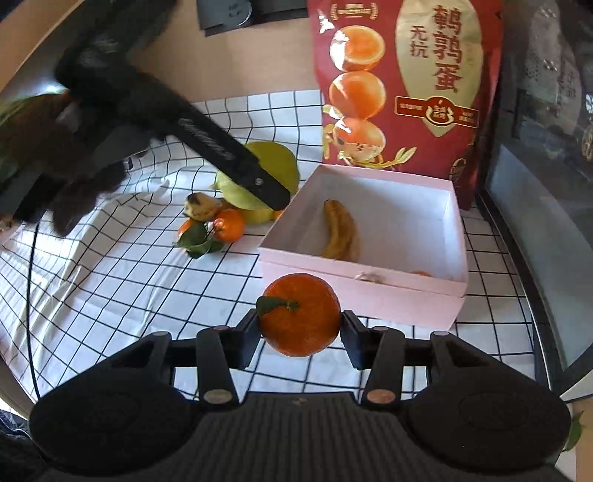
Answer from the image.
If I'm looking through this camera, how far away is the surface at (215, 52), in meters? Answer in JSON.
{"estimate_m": 0.40}
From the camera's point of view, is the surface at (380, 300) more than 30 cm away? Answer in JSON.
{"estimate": false}
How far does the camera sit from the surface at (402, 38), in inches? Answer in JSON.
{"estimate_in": 10}
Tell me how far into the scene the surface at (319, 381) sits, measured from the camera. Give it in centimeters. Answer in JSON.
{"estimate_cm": 22}
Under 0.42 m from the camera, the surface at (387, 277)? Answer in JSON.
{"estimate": true}
